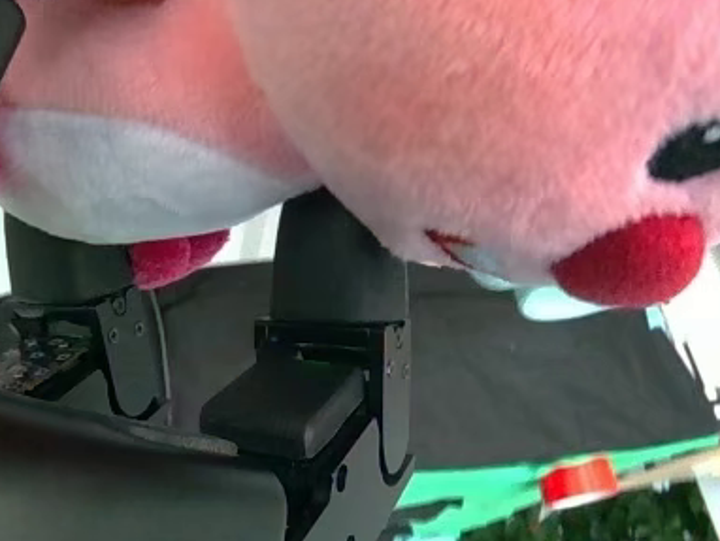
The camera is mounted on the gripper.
What's farther from the viewpoint: pixel x=142, y=108 or pixel x=455, y=393? Answer in a sentence. Of pixel x=142, y=108 and pixel x=455, y=393, the one farther from the camera is pixel x=455, y=393.
Which is the far one, pixel x=364, y=377 or pixel x=590, y=466? Answer in a sentence. Measured from the camera, the farther of pixel x=364, y=377 and pixel x=590, y=466 is pixel x=590, y=466.
What is the Euclidean distance between pixel x=551, y=468 and pixel x=694, y=385 in centimeters? Answer in a sentence. From pixel x=551, y=468 to pixel x=694, y=385 it is 23.1 cm.
Please report the distance between the lens and pixel x=489, y=460. Measure in centimeters. Answer in a sentence. The distance from the camera to pixel x=489, y=460 is 83.8 cm.
